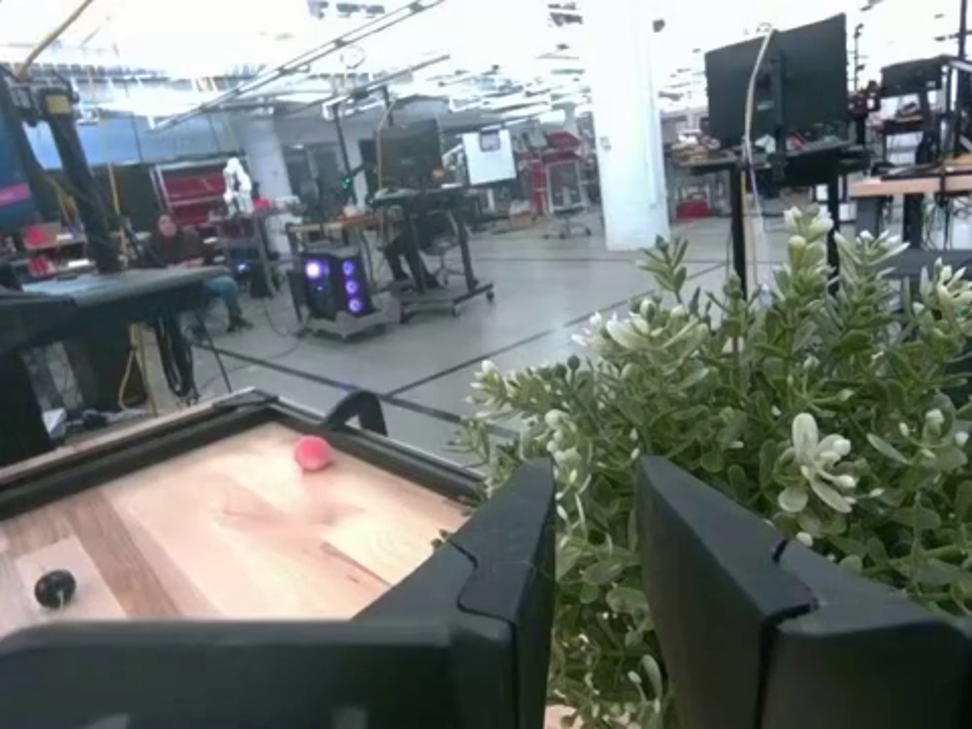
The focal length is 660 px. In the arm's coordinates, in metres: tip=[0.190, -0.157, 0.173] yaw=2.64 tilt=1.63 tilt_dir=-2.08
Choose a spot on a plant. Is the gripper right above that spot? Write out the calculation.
Plant: pixel (596, 476)
Spot straight below the gripper: below the picture
Offset right in the picture ≈ 0.004 m
Offset up in the picture ≈ 0.045 m
Picture right, in the arm's axes = (cos(yaw), sin(yaw)) = (cos(2.64), sin(2.64)) = (-0.877, 0.481)
Picture up, in the arm's axes = (-sin(yaw), cos(yaw)) = (-0.481, -0.877)
Move = offset right * picture right + offset up * picture up = 0.004 * (-0.877, 0.481) + 0.045 * (-0.481, -0.877) = (-0.025, -0.038) m
Goal = tip + move = (0.190, -0.157) + (-0.025, -0.038) = (0.165, -0.195) m
Length of the move = sqrt((-0.025)^2 + (-0.038)^2) = 0.045 m
Lined up (within 0.02 m)? 0.045 >= 0.02, so no
